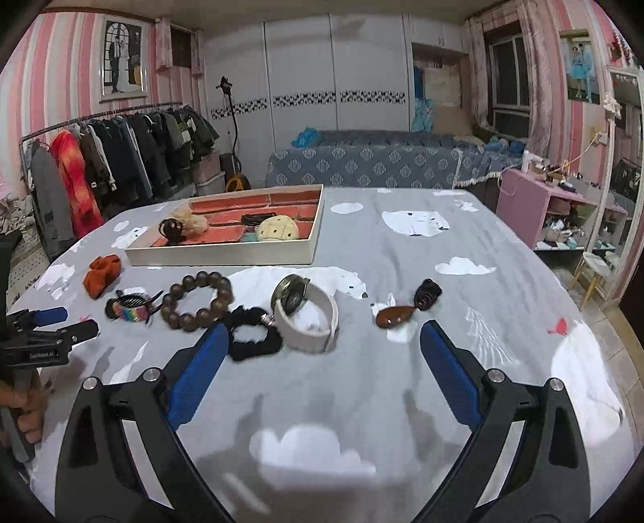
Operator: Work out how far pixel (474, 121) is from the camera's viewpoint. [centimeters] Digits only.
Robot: 259.0
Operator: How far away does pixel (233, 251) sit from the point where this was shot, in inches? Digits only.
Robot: 12.2
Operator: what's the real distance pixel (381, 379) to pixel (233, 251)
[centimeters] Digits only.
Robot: 23.7
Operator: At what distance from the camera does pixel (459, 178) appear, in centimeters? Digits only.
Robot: 144.8
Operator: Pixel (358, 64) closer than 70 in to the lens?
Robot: No
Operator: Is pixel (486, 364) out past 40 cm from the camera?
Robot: No
